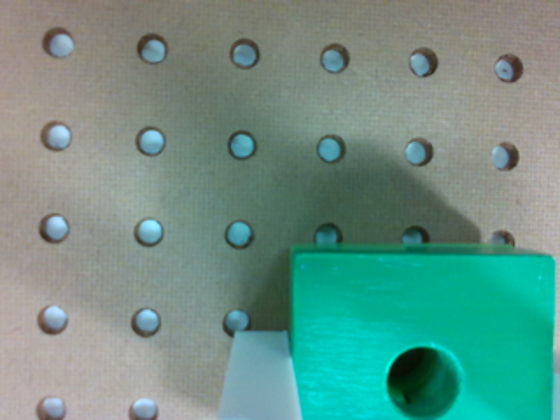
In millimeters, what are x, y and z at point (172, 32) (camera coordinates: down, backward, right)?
(-49, -150, -30)

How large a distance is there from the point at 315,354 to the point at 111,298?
0.095 metres

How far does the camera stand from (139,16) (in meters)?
0.149

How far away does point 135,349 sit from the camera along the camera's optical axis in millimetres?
152

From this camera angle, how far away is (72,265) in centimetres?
15.0

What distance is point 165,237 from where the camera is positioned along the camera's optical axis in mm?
151

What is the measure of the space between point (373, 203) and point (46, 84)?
0.097 meters

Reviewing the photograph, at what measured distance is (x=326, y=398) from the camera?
0.204 ft

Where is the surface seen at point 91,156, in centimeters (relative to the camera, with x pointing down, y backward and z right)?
(-1.4, -14.9, -5.2)

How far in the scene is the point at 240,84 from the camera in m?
0.152

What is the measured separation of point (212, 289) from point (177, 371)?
25 mm

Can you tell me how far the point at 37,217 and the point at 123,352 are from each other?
44mm

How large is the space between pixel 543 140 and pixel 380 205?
0.169 feet

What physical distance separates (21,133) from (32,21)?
3.1 centimetres

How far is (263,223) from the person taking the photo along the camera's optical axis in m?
0.153

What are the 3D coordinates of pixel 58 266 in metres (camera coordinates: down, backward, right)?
(0.016, -0.150, -0.062)

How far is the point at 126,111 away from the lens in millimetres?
150

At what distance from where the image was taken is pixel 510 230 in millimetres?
158
